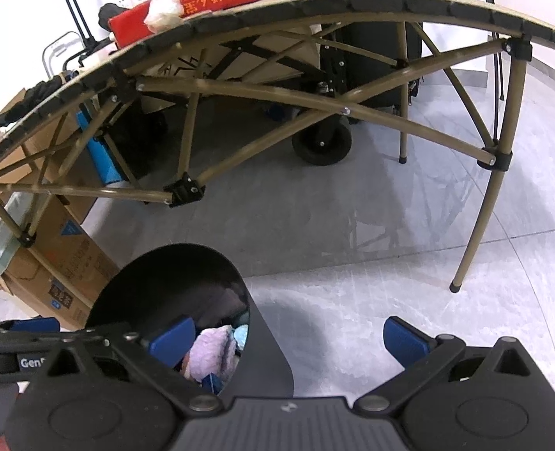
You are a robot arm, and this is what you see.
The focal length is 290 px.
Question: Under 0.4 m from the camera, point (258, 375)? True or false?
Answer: True

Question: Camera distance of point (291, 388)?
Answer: 0.414 m

